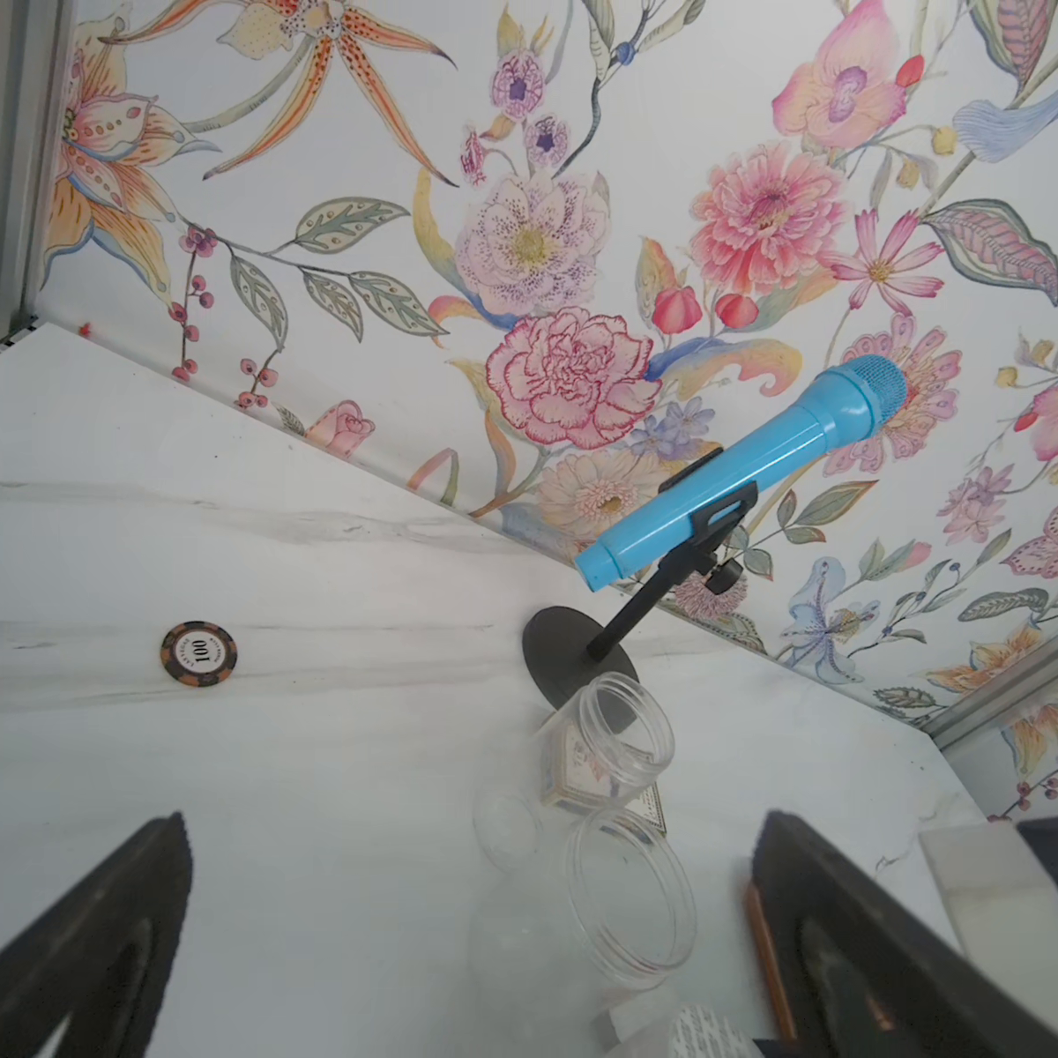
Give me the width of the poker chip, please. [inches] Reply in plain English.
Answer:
Width-wise, the poker chip comes in at 1.6 inches.
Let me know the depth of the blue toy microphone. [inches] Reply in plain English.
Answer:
From the lens, the blue toy microphone is about 14.5 inches away.
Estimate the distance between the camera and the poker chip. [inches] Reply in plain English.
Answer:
The poker chip sits 13.2 inches from the camera.
